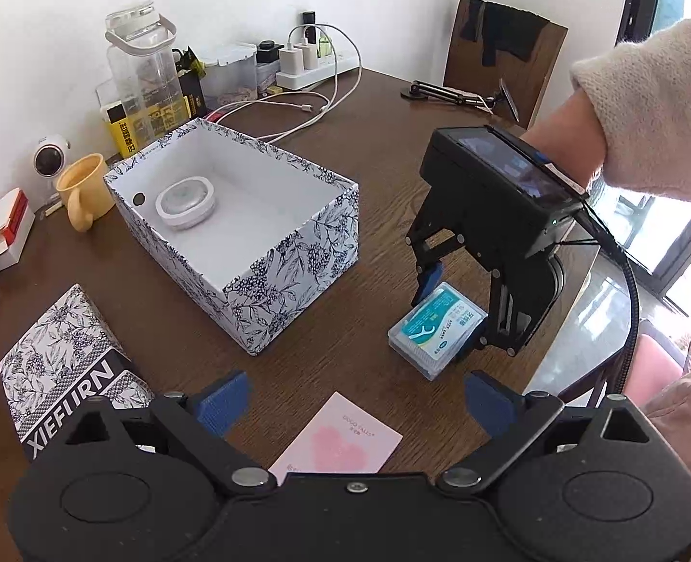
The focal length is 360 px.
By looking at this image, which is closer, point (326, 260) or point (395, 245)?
point (326, 260)

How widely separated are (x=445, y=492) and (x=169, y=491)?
0.05 meters

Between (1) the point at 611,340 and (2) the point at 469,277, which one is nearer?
(2) the point at 469,277

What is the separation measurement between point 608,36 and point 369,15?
0.83 m

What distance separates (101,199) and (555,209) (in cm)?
57.0

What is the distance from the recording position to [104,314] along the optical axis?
0.35 m

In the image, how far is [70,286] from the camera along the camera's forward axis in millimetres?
383

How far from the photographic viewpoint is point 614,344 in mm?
1085

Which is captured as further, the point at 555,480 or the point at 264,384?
the point at 264,384

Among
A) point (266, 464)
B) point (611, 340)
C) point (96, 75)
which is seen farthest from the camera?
point (611, 340)

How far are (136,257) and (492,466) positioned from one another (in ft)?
1.51

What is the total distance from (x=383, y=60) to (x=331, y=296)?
93.8cm

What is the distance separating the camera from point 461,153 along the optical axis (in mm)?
150

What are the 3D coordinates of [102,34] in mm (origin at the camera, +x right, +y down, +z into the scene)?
(-448, -450, 424)

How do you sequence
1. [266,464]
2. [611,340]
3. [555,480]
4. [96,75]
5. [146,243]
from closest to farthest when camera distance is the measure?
1. [555,480]
2. [266,464]
3. [146,243]
4. [96,75]
5. [611,340]

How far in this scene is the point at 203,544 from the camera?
4.1cm

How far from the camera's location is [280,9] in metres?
0.65

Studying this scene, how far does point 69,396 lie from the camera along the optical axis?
0.25 meters

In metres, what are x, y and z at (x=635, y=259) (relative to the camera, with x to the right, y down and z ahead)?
(1.306, -0.104, 1.235)

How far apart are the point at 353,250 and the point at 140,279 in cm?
25.7

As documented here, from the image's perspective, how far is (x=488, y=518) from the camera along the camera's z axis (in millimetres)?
47

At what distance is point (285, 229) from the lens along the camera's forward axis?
0.41m

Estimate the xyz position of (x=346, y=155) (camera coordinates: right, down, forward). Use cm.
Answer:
(0.1, -18.8, 51.8)
